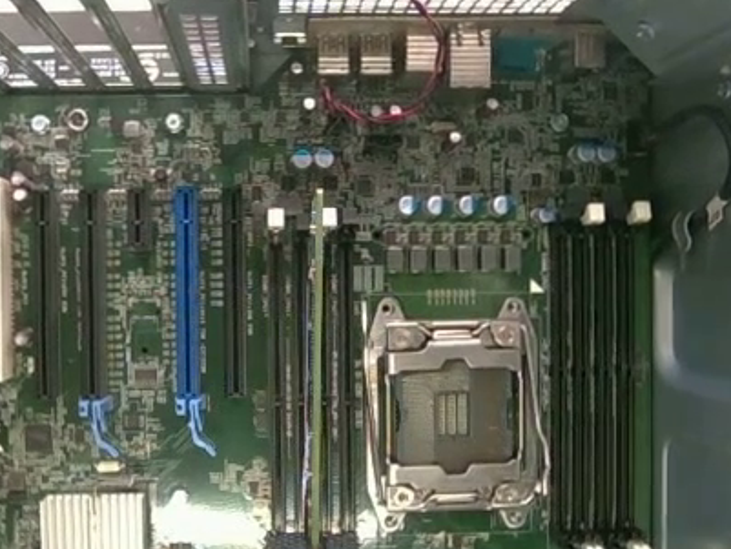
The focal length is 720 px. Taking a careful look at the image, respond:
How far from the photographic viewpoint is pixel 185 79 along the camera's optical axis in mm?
292

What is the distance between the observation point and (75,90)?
0.990 ft

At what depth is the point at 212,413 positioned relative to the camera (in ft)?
1.027

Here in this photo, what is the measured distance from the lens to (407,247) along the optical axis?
0.325 m

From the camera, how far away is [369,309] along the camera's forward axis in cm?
32.4

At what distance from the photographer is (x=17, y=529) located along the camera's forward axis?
29.9 centimetres

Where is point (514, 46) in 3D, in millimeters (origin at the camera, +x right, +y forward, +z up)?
(64, 323, 99)

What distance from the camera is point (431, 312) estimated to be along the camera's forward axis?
1.076ft

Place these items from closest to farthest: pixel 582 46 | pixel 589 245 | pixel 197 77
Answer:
pixel 197 77
pixel 582 46
pixel 589 245

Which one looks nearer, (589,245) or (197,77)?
(197,77)

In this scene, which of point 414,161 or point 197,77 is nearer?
point 197,77

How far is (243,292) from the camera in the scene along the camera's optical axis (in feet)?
1.029

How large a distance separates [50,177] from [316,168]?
11.8cm

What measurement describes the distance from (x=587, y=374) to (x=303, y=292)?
0.438 ft

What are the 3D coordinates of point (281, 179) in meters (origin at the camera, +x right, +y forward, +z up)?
(-0.038, 0.319, 0.042)

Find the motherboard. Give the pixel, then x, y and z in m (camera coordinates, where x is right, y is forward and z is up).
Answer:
[152, 338], at (-0.095, 0.310, -0.028)

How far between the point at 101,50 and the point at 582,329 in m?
0.235

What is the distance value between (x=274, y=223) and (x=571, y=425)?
16.2 centimetres
